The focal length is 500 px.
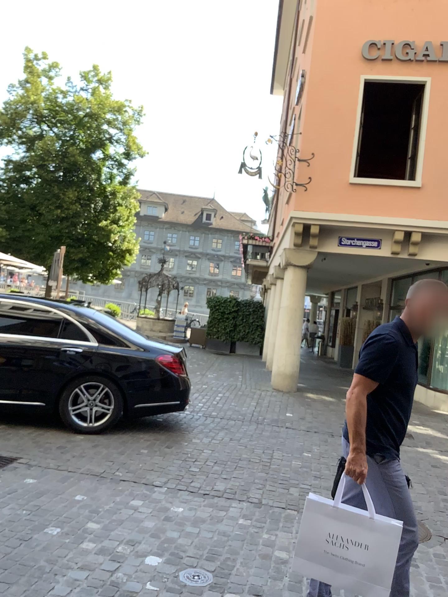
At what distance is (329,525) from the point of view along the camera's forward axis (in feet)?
7.23

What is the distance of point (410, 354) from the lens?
246 centimetres

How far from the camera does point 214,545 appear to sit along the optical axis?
3.25 m

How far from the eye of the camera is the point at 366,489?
2303 millimetres

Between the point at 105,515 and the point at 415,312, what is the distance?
8.40 ft

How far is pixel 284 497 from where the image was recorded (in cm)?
425

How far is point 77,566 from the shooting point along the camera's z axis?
110 inches

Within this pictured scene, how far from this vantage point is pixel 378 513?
7.51 ft

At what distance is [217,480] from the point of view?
4.53 meters

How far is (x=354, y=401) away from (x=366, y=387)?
3.8 inches

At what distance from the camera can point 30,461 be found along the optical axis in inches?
179

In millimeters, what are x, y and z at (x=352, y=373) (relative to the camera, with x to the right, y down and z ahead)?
(597, 358, 2350)

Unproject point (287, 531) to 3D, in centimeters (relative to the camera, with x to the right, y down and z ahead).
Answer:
(44, 167, 357)

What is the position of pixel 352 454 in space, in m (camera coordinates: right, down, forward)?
(0.58, 0.72, 2.28)
